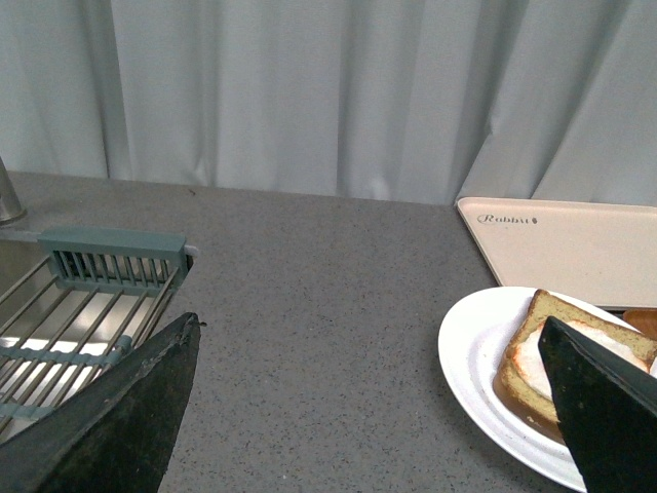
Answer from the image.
Can you see if the plate near (479, 324) is left of the fingertips? Write 1 for yes and 0 for no. 0
Still short of the plate near (479, 324) after the jaws advance 100 millimetres straight ahead? Write 1 for yes and 0 for no. 1
